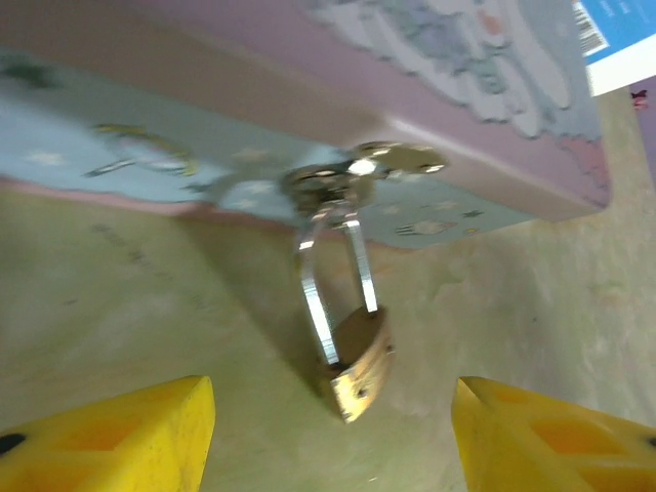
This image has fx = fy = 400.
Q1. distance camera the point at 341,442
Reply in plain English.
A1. It's roughly 133 mm from the lens.

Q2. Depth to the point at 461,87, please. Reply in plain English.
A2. The point at 461,87 sits about 79 mm away.

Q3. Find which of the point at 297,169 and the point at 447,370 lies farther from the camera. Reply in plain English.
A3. The point at 447,370 lies farther out.

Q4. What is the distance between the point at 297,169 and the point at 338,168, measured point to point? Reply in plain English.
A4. Straight line: 9 mm.

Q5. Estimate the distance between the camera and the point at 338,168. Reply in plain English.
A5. Close to 85 mm.

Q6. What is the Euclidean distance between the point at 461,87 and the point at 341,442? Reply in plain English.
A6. Estimated: 112 mm.

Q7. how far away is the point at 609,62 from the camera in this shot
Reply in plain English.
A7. Roughly 305 mm.

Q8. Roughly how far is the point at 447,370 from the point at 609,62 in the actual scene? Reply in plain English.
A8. They're about 286 mm apart.

